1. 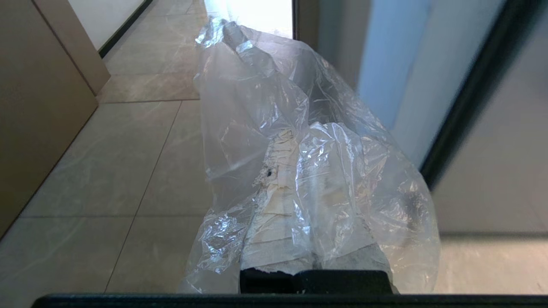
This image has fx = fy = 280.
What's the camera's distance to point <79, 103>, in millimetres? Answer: Estimated at 1203 millimeters.
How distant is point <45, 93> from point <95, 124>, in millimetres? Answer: 230 millimeters or so.
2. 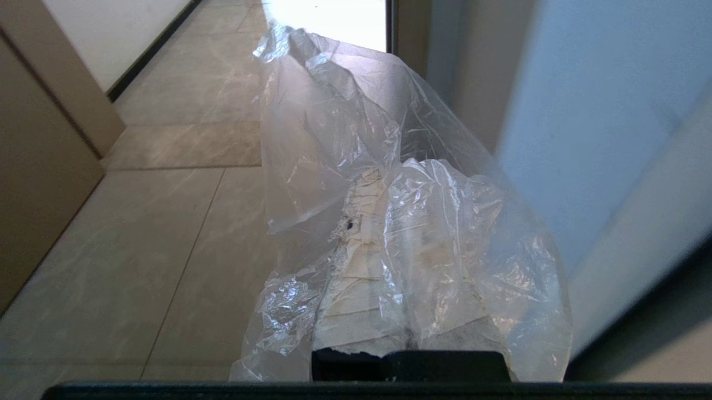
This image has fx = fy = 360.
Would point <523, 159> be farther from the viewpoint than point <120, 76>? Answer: no
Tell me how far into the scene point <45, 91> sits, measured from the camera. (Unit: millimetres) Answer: The depth is 1006 millimeters.
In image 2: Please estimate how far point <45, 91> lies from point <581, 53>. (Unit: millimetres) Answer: approx 1289 millimeters
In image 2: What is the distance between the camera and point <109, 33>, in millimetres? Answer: Depth: 1507 millimeters.
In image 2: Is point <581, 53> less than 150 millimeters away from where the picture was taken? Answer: no
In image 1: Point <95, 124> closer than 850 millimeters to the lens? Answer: no
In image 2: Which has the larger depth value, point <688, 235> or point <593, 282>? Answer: Point <593, 282>, I'd say.
